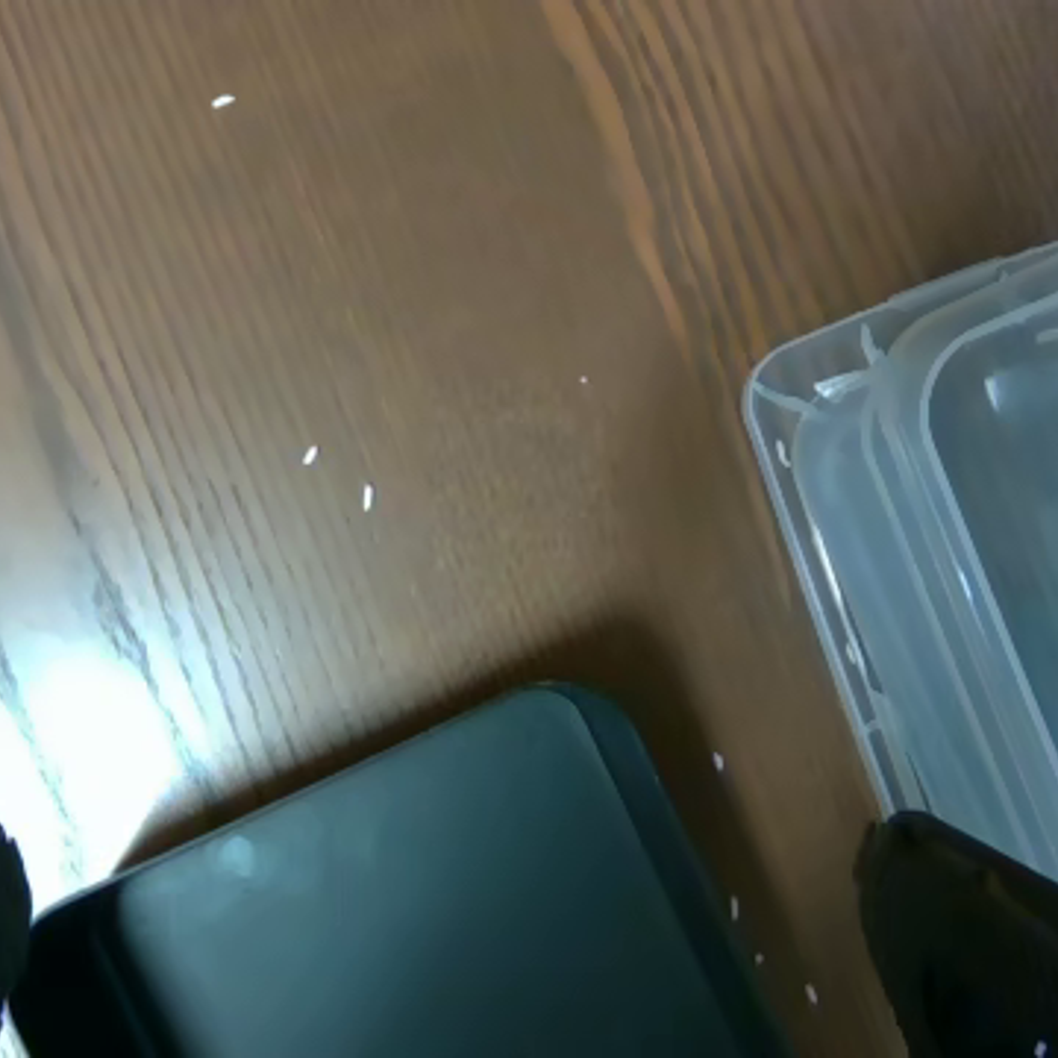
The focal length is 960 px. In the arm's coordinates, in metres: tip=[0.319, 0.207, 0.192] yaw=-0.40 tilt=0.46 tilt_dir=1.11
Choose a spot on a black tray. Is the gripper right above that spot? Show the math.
Black tray: pixel (430, 865)
Going straight down, the gripper lands at: (413, 643)
Offset right in the picture ≈ 0.005 m
Offset up in the picture ≈ -0.069 m
Picture right, in the arm's axes = (cos(yaw), sin(yaw)) = (cos(-0.40), sin(-0.40)) = (0.921, -0.389)
Picture up, in the arm's axes = (-sin(yaw), cos(yaw)) = (0.389, 0.921)
Move = offset right × picture right + offset up × picture up = 0.005 × (0.921, -0.389) + (-0.069) × (0.389, 0.921) = (-0.022, -0.065) m
Target = tip + move = (0.319, 0.207) + (-0.022, -0.065) = (0.297, 0.142) m
Length of the move = √((-0.022)² + (-0.065)²) = 0.069 m
Lined up (within 0.02 m)? 0.069 ≥ 0.02, so no
